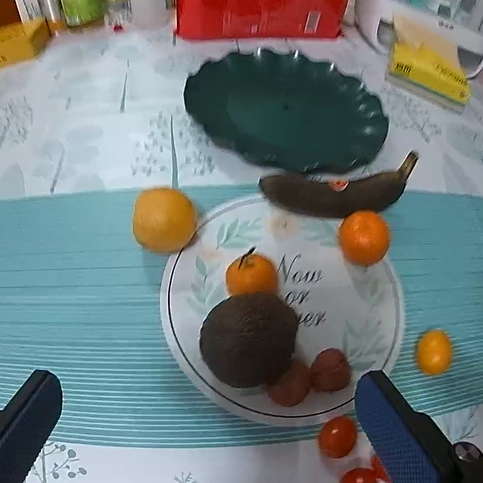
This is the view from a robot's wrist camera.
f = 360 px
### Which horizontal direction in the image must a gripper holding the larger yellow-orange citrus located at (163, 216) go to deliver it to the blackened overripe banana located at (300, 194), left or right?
Right

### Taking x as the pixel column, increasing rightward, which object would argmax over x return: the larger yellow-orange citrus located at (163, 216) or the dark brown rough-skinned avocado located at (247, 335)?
The dark brown rough-skinned avocado

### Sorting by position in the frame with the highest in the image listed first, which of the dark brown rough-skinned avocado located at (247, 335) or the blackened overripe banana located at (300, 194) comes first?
The blackened overripe banana

